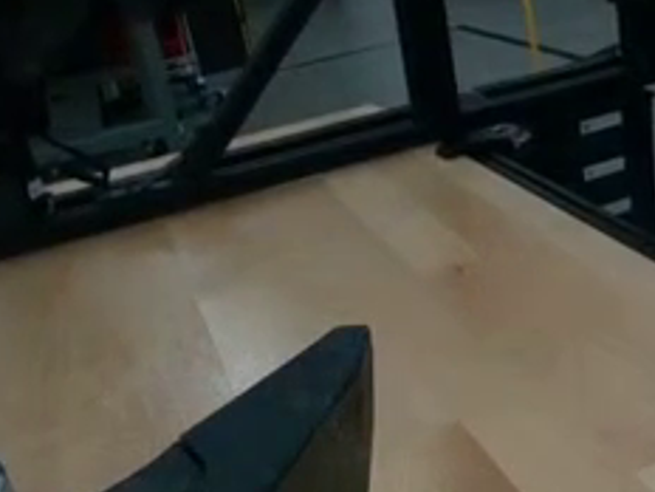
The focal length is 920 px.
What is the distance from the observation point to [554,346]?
18.67 inches

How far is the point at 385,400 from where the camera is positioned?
0.46 meters

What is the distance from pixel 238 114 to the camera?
764mm

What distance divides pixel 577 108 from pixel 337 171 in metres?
0.23

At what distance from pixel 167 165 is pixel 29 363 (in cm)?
26.3

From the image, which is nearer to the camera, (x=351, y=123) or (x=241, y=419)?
(x=241, y=419)

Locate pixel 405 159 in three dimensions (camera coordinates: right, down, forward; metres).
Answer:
(0.072, -0.078, 0.826)

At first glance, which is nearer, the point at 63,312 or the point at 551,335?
the point at 551,335

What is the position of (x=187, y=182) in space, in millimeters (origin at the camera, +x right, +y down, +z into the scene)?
(-112, -53, 777)

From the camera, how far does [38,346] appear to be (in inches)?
23.26

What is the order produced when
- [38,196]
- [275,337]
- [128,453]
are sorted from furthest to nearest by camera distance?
[38,196]
[275,337]
[128,453]

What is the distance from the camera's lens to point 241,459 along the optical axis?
2.91 inches

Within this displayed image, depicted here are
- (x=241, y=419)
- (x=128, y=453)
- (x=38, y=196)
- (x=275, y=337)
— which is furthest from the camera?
(x=38, y=196)

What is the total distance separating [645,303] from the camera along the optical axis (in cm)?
49.4

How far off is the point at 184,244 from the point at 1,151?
0.486ft

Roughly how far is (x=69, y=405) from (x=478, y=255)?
26.3cm

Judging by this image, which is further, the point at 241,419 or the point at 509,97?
the point at 509,97

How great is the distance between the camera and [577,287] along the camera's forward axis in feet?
1.74

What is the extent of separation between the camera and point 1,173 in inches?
28.29

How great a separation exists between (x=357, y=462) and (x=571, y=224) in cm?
54.7

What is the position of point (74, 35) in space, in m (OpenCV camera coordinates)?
(-0.145, -0.124, 0.558)

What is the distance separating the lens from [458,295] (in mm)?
554
